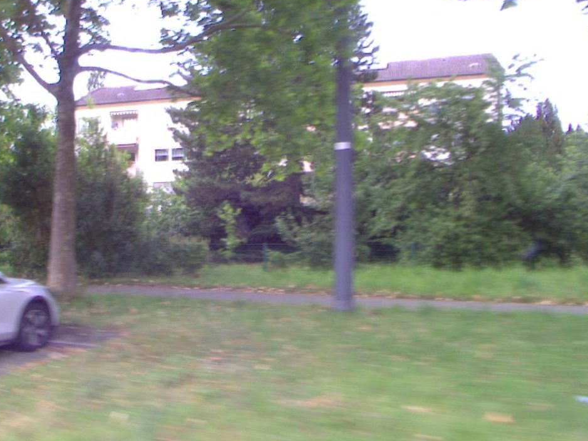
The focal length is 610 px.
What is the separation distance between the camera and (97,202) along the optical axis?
60.7 ft

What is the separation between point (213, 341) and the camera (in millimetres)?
8152

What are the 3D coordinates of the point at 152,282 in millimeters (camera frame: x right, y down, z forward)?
(-4060, 1718, 17184)

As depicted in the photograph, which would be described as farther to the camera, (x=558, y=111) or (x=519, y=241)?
(x=558, y=111)

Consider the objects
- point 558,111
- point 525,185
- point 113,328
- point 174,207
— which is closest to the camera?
point 113,328

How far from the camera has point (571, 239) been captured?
21.8 m

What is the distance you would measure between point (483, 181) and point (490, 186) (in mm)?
3377

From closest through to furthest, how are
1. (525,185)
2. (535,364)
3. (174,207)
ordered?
(535,364) < (525,185) < (174,207)

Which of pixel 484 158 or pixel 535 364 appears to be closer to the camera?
pixel 535 364

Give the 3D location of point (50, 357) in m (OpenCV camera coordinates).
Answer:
(-3.20, 1.73, 7.66)

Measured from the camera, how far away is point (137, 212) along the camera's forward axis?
70.7ft

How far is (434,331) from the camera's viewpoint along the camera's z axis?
9.12 meters

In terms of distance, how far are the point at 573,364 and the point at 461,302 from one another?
782 centimetres

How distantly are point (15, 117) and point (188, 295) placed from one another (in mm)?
9744

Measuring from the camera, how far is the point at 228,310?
1205cm

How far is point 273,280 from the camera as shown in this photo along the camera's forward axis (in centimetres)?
1679

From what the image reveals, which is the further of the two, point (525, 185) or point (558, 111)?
point (558, 111)

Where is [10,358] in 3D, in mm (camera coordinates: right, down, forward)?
(-3679, 1732, 7492)

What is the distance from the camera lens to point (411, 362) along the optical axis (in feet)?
22.3

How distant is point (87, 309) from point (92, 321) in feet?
4.73

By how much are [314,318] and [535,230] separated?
14.0 meters

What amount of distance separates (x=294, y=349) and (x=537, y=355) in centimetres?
266

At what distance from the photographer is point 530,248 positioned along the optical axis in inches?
871
